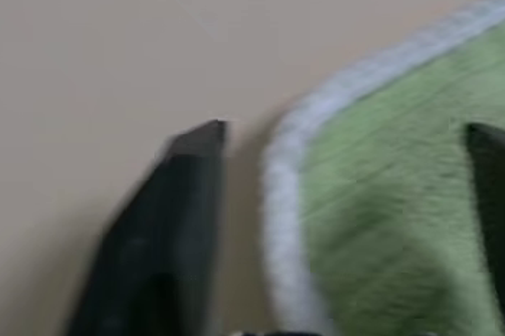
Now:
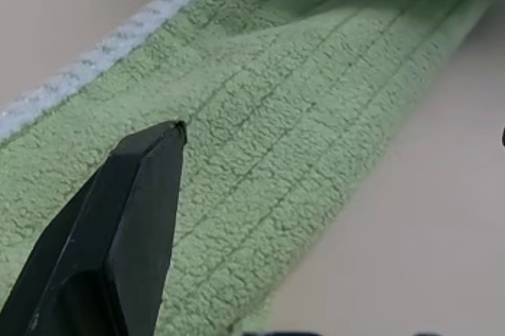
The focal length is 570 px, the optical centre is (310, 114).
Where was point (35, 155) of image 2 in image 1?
[402, 118]
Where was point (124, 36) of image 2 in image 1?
[499, 2]
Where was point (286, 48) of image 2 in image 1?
out of view
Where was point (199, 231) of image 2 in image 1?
out of view
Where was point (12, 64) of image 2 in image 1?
[375, 5]
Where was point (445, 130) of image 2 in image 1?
out of view
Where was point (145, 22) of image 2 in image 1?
out of view
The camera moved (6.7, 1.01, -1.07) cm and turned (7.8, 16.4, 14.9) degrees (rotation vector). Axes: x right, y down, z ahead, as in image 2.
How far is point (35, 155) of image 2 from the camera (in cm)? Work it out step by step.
In image 1: (402, 118)
Lens distortion: small
Corrected for the turn = (402, 118) rotated by (-7.8, -16.4, -14.9) degrees = (247, 193)
Parallax in x = 247 - 35 = 212 px
Pixels from centre = 247 - 310 = -63 px
Depth = (focal length · move right - pixels from centre · move ahead) / parallax = (570 · 6.7 - (-63) · (-1.07)) / 212 = (3819 - 67.41) / 212 = 3751.59 / 212 = 17.7 cm
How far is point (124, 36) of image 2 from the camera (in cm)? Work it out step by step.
In image 1: (499, 2)
Lens distortion: small
Corrected for the turn = (499, 2) rotated by (-7.8, -16.4, -14.9) degrees = (306, 62)
Parallax in x = 306 - 124 = 182 px
Pixels from centre = 306 - 310 = -4 px
Depth = (focal length · move right - pixels from centre · move ahead) / parallax = (570 · 6.7 - (-4) · (-1.07)) / 182 = (3819 - 4.28) / 182 = 3814.72 / 182 = 21.0 cm
